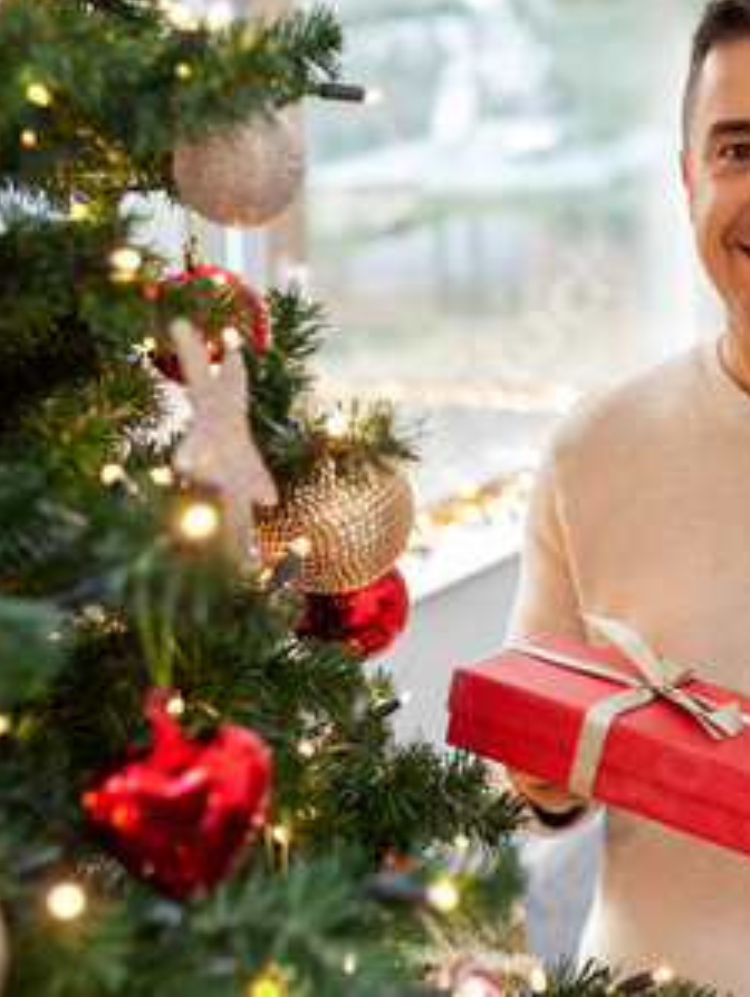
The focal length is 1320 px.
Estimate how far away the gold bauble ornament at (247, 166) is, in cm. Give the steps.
Endpoints: (171, 166), (306, 166)
True size ~ 7.4 cm
Size in pixels = 306 - 171 = 135 px
Depth = focal length * true size / size in pixels = 1320 * 7.4 / 135 = 72.4 cm
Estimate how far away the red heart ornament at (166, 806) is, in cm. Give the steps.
Endpoints: (245, 727), (148, 885)
True size ~ 9.1 cm
Size in pixels = sqrt((245 - 148)**2 + (885 - 727)**2) = 185 px
Depth = focal length * true size / size in pixels = 1320 * 9.1 / 185 = 64.9 cm
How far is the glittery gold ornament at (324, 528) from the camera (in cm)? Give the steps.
Endpoints: (253, 528), (413, 528)
True size ~ 11.0 cm
Size in pixels = 413 - 253 = 160 px
Depth = focal length * true size / size in pixels = 1320 * 11.0 / 160 = 90.8 cm
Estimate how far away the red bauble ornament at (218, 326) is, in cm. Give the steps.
Endpoints: (151, 351), (267, 307)
True size ~ 7.5 cm
Size in pixels = sqrt((267 - 151)**2 + (351 - 307)**2) = 124 px
Depth = focal length * true size / size in pixels = 1320 * 7.5 / 124 = 79.8 cm
